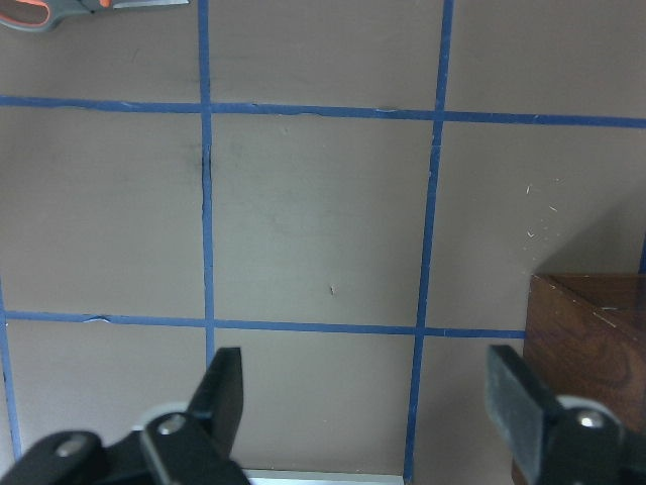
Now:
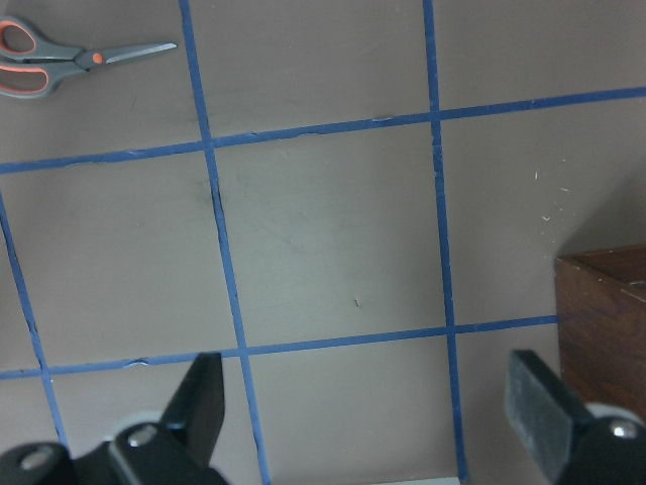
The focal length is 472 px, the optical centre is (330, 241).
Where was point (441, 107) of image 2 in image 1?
[446, 108]
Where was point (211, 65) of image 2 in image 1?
[221, 27]
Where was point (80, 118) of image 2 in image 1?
[77, 60]
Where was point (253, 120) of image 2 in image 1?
[256, 91]
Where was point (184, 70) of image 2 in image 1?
[192, 28]
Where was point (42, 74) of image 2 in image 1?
[45, 8]
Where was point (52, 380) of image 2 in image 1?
[7, 324]
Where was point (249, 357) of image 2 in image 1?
[215, 329]
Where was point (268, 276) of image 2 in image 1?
[247, 251]
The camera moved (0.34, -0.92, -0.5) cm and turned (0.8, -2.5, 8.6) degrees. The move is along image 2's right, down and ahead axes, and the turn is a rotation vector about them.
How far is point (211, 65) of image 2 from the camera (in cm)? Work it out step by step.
Match in image 1: (221, 27)
Lens distortion: small
With the camera's turn undone = (221, 27) rotated by (-0.8, 2.5, -8.6) degrees = (213, 54)
Parallax in y = 54 - 65 = -11 px
Pixels from centre = 54 - 241 = -187 px
Depth = (focal length × move down - pixels from centre × move ahead) / parallax = (472 × (-0.92) - (-187) × (-0.5)) / (-11) = (-434.24 - 93.5) / (-11) = -527.74 / (-11) = 48.0 cm
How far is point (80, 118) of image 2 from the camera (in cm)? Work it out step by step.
Match in image 1: (77, 60)
Lens distortion: small
With the camera's turn undone = (77, 60) rotated by (-0.8, 2.5, -8.6) degrees = (81, 109)
Parallax in y = 109 - 118 = -9 px, too small to triangulate
Depth ≈ 49.2 cm
